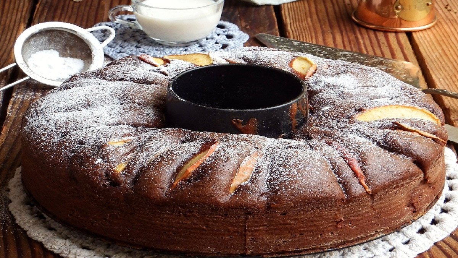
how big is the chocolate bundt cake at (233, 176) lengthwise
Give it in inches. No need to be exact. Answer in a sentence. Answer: A ruler laid along the chocolate bundt cake at (233, 176) would read about 10 inches.
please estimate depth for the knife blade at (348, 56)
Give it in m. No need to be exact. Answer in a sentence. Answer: The distance from the camera to the knife blade at (348, 56) is 0.72 meters.
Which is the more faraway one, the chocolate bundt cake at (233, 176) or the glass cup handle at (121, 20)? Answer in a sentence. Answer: Of the chocolate bundt cake at (233, 176) and the glass cup handle at (121, 20), the camera is farther from the glass cup handle.
